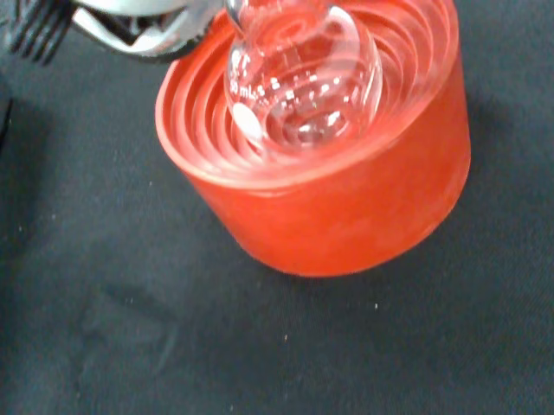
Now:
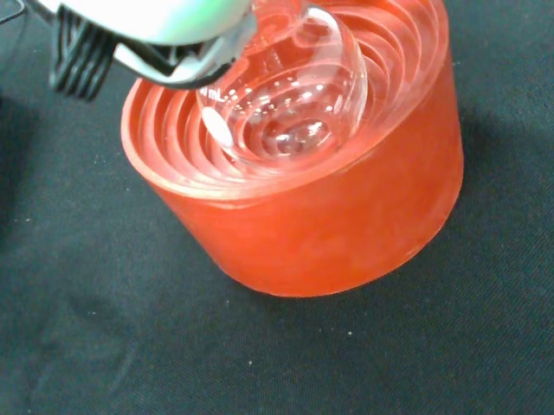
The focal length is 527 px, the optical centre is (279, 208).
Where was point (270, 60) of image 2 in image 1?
[290, 56]
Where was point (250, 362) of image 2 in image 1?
[286, 337]
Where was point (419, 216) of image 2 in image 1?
[435, 196]
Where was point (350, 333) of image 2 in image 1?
[376, 306]
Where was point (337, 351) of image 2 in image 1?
[365, 322]
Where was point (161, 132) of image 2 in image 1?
[191, 126]
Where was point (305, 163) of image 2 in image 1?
[329, 152]
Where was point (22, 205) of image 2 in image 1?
[46, 203]
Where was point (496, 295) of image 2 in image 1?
[508, 264]
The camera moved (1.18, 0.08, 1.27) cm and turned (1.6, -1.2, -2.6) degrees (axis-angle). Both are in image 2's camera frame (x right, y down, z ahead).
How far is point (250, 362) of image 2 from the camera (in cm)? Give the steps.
Match in image 1: (286, 337)
Lens distortion: small
Corrected for the turn = (286, 337) rotated by (-1.6, 1.2, 2.6) degrees = (291, 353)
Disparity in x = 291 − 250 = 41 px
Pixels from centre = 291 − 279 = 12 px
Depth = (focal length × move right − pixels from centre × move ahead) / disparity = (527 × 1.18 − 12 × 1.27) / 41 = (621.86 − 15.24) / 41 = 606.62 / 41 = 14.8 cm
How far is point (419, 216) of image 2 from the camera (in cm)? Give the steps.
Match in image 1: (435, 196)
Lens distortion: small
Corrected for the turn = (435, 196) rotated by (-1.6, 1.2, 2.6) degrees = (447, 218)
Disparity in x = 447 − 419 = 28 px
Pixels from centre = 447 − 279 = 168 px
Depth = (focal length × move right − pixels from centre × move ahead) / disparity = (527 × 1.18 − 168 × 1.27) / 28 = (621.86 − 213.36) / 28 = 408.5 / 28 = 14.6 cm
